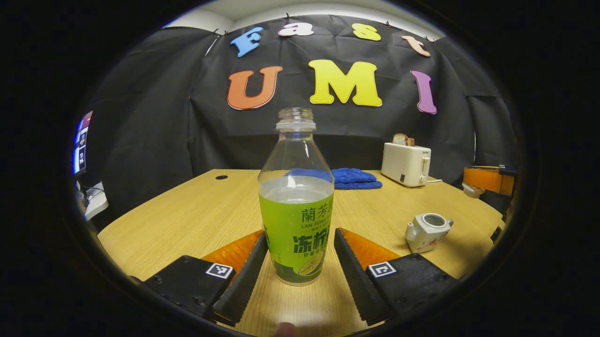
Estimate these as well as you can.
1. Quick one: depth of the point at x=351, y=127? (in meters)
0.583
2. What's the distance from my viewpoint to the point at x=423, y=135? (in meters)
0.551
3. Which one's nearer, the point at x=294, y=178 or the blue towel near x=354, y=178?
point at x=294, y=178
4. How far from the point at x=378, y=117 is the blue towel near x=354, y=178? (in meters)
0.363
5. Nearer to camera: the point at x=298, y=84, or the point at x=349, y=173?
point at x=349, y=173
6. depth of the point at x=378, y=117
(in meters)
0.559
